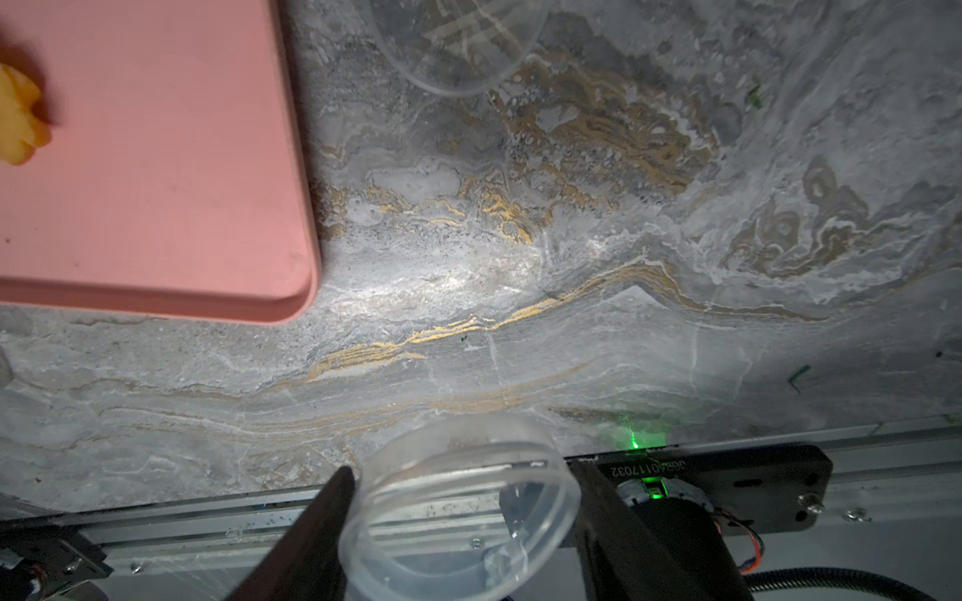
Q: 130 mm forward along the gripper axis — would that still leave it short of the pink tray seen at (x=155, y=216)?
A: No
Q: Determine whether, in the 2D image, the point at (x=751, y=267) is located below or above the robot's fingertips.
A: Above
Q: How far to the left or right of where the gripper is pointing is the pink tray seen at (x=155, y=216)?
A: 15.4 cm to the left
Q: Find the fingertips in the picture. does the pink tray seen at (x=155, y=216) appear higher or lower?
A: Higher
